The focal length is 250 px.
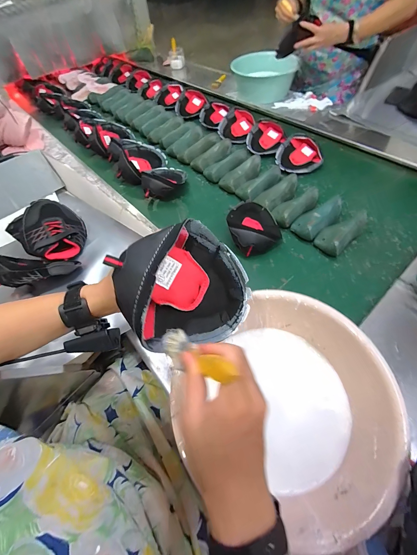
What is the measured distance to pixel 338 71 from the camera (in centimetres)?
112.2

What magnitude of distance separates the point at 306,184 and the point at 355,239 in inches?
10.46

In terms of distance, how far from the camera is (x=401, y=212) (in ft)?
2.41

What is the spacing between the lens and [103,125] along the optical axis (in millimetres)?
992

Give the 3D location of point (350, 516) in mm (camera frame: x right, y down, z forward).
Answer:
(163, 274, 295)

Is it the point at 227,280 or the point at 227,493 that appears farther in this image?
the point at 227,280

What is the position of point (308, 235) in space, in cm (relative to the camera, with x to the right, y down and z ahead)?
(27.9, -12.0, 68.7)

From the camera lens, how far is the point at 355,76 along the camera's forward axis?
113.1cm

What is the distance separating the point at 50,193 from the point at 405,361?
1.06 m

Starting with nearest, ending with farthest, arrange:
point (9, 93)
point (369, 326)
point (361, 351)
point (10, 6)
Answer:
point (361, 351), point (369, 326), point (10, 6), point (9, 93)

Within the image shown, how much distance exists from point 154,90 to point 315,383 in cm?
156.6

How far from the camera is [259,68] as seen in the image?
1240mm

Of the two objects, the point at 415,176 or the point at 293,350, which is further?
the point at 415,176

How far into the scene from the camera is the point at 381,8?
87.7cm

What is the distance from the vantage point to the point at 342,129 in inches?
41.83

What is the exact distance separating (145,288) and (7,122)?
1.22 metres

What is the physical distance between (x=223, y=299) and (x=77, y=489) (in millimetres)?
237

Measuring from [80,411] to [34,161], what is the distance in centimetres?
76.7

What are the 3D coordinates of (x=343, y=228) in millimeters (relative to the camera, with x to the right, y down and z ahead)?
(356, -132, 650)

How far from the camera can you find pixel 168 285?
298 millimetres

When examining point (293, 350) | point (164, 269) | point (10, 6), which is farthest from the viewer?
point (10, 6)

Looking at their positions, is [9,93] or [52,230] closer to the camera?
[52,230]

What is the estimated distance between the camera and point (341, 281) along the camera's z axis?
61.8cm
